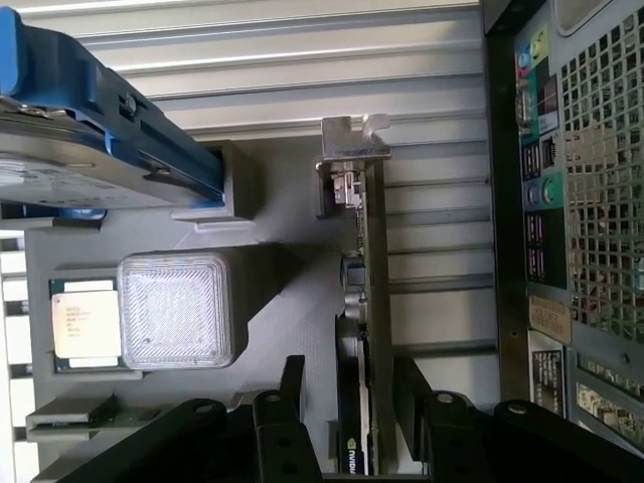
Operator: Can the camera see the gpu right now? True or false?
Robot: True
Operator: What distance separates the surface at <133, 270> from the camera?
Robot: Around 9.5 cm
Operator: please estimate depth for the processor chip
Robot: Around 22.1 cm
Operator: At which pixel can you see the silver bracket, and how far away, in cm?
Robot: <352, 141>, 11.3 cm
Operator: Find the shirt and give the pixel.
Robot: No shirt in view
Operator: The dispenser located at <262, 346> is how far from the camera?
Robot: No dispenser visible
Operator: Guess how far the surface at <510, 242> is from the lens.
Robot: Around 21.2 cm
